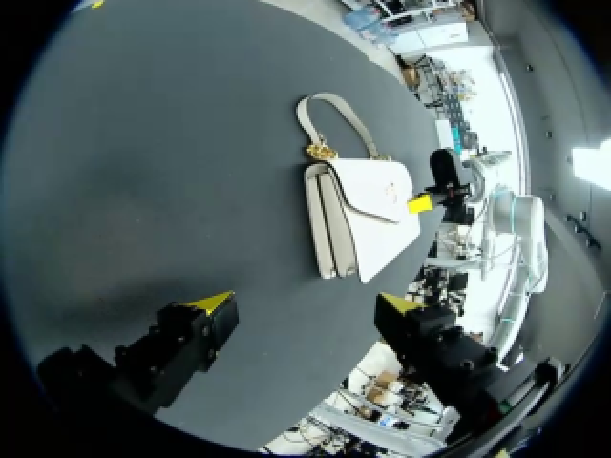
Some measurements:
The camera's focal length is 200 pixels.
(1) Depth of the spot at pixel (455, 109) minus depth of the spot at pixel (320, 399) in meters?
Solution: Close to 3.094 m.
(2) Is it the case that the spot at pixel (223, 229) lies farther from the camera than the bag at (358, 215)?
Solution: no
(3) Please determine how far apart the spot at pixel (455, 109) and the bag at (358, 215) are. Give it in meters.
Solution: Around 5.734 m.
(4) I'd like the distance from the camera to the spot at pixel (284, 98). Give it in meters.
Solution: I'd estimate 0.205 m.
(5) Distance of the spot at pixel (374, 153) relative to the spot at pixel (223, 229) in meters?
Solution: Somewhere around 0.301 m.
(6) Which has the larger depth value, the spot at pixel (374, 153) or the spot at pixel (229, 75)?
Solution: The spot at pixel (374, 153) sits farther back.
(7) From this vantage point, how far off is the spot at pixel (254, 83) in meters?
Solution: That's 0.175 m.
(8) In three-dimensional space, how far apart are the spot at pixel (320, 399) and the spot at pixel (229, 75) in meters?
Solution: Roughly 0.512 m.
